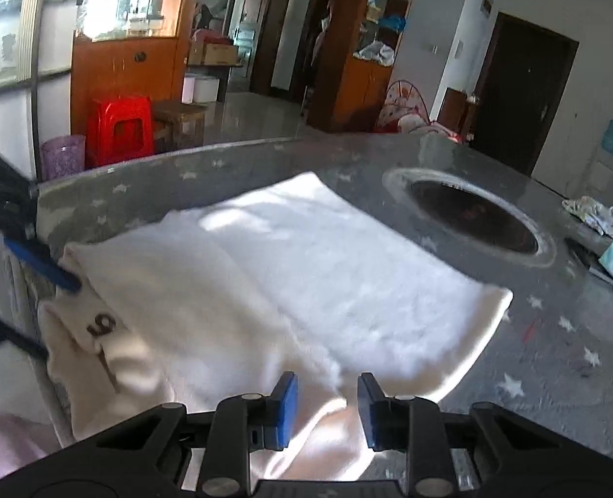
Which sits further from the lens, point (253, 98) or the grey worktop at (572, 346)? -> point (253, 98)
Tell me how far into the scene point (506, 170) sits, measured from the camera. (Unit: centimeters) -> 93.7 cm
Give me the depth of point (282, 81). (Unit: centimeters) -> 448.2 cm
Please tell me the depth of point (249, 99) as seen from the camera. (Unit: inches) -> 169.6 in
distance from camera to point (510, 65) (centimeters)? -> 362.5 cm
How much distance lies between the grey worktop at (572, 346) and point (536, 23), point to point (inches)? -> 189.6 in
